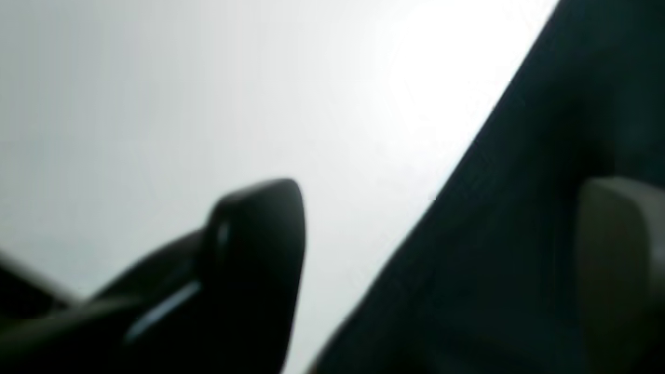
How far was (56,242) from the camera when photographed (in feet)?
0.64

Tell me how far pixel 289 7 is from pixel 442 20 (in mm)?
62

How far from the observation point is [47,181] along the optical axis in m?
0.20

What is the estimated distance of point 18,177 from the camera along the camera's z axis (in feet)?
0.66

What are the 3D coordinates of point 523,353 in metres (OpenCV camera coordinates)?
(0.079, 0.070, 0.196)

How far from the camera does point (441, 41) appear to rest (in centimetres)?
21.3

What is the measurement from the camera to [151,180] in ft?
0.66

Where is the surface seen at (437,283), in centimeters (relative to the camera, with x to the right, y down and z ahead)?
(4.3, 3.9, 20.2)

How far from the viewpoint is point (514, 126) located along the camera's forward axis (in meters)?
0.21

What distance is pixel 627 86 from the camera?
214 millimetres

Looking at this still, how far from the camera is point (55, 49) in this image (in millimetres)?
211

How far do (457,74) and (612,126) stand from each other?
0.247ft

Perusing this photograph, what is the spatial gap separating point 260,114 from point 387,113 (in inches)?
1.91

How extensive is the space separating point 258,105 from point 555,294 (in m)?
0.14

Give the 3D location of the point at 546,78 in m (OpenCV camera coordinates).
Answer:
(0.093, -0.048, 0.213)

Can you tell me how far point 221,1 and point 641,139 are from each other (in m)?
0.18

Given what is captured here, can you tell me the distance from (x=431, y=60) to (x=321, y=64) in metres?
0.04

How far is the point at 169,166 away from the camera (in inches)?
7.96
